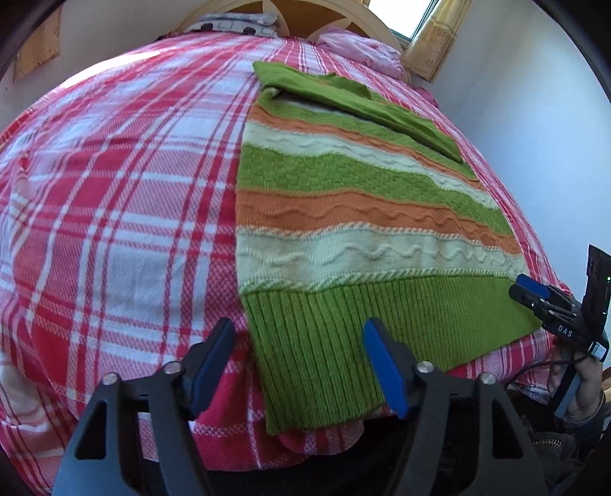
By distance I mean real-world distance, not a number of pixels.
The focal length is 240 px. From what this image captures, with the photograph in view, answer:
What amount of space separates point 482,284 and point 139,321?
27.7cm

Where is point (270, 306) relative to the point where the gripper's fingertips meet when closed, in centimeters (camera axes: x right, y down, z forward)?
(-1.4, -1.1, -1.3)

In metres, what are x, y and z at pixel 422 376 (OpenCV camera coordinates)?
(0.043, 0.040, 0.067)

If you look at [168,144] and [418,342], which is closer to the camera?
[418,342]

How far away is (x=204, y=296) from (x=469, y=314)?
20.2cm

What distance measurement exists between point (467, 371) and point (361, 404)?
0.362 ft

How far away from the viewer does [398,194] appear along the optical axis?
0.191m

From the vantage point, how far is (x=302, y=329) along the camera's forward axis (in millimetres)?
116

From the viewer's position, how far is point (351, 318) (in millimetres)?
126

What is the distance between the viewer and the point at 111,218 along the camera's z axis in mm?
115

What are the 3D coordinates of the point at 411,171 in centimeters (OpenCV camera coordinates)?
(12.2, -9.6, 21.9)

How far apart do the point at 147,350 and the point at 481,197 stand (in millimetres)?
446

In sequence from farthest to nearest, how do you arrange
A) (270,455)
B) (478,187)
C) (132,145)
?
(478,187), (132,145), (270,455)

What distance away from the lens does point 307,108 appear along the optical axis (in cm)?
26.3

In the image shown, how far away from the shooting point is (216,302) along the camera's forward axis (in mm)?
122

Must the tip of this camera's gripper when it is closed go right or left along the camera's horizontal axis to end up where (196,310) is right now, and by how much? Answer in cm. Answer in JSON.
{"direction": "left", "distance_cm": 5.6}

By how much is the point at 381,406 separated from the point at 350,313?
0.201 ft

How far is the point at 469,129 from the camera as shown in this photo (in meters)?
1.457

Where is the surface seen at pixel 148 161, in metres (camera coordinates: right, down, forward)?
(-0.118, -0.079, 0.145)

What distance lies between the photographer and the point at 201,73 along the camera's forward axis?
0.289m

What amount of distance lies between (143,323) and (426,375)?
0.138 meters

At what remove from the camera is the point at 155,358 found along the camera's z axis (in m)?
0.103

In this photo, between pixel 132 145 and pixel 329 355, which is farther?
pixel 132 145

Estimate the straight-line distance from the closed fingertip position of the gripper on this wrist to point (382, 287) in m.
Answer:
0.056

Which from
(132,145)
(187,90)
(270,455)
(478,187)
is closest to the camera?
(270,455)

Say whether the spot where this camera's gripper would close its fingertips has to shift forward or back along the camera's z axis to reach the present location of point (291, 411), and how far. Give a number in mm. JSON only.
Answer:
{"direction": "back", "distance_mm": 31}

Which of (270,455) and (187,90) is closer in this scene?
(270,455)
